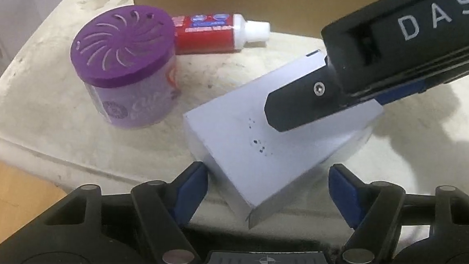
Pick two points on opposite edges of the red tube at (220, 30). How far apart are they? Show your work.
True size ≈ 2.9 cm
Opposite edges: (220, 13), (222, 53)
Size in pixels = √((222 - 220)² + (53 - 13)²) = 40 px
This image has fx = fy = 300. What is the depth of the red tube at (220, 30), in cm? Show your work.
Distance from the camera = focal length × true size / size in pixels = 300 × 2.9 / 40 = 21.8 cm
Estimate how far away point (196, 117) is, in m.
0.130
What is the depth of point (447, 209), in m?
0.078
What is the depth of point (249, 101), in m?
0.138
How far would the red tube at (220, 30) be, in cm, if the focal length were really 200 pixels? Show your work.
Distance from the camera = focal length × true size / size in pixels = 200 × 2.9 / 40 = 14.5 cm
